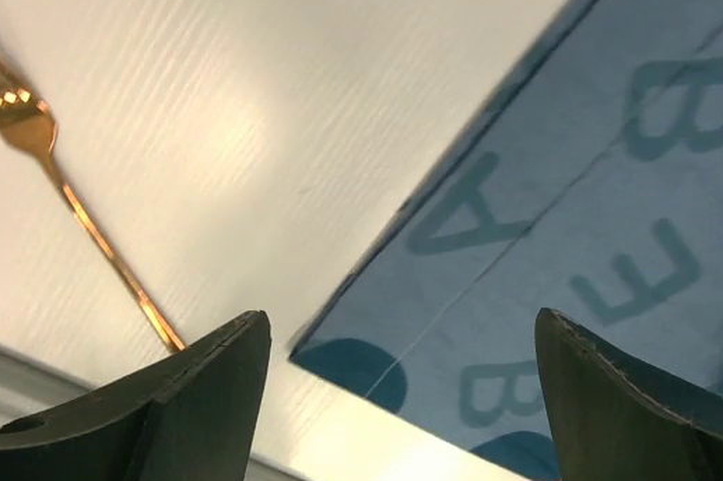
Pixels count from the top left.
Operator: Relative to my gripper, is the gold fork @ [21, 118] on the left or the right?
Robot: Should be left.
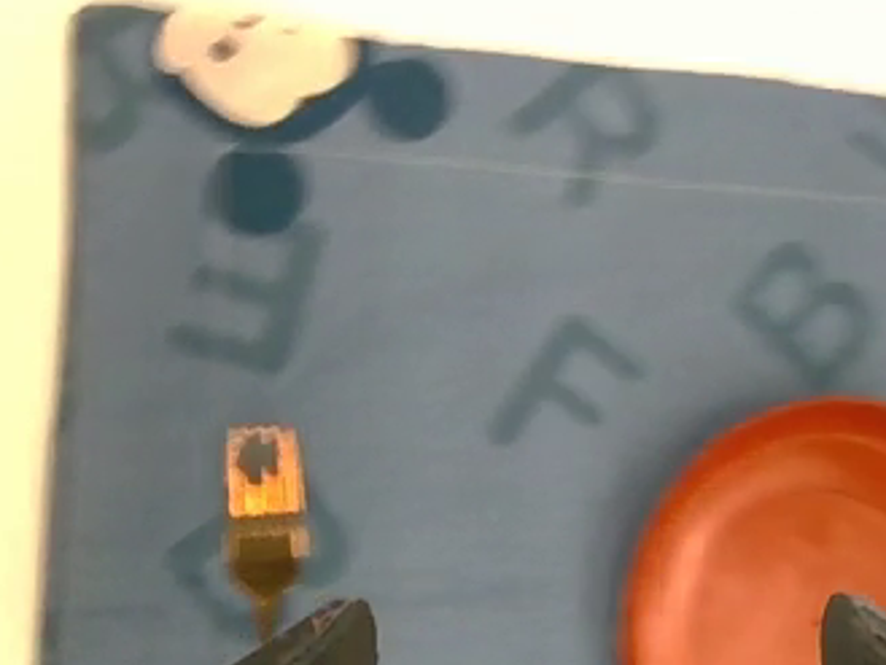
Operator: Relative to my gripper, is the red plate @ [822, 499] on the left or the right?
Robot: Should be right.
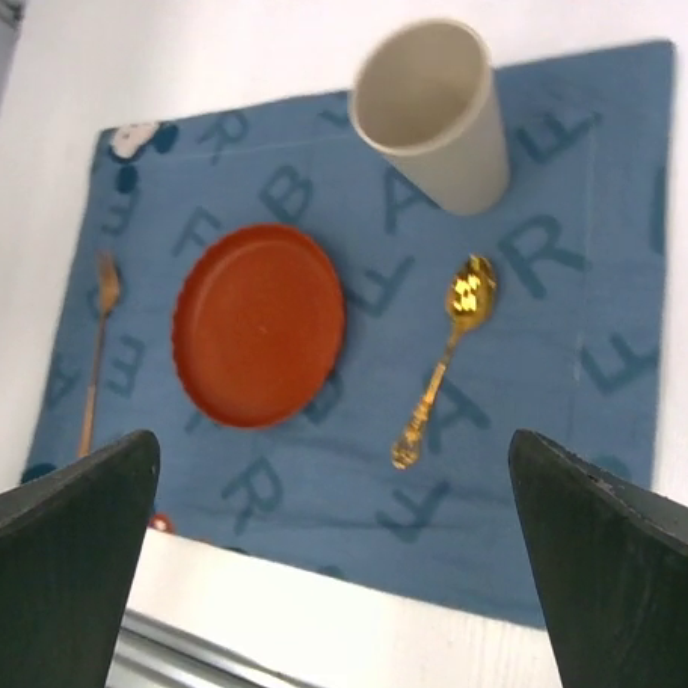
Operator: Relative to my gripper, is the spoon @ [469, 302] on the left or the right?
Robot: Should be right.
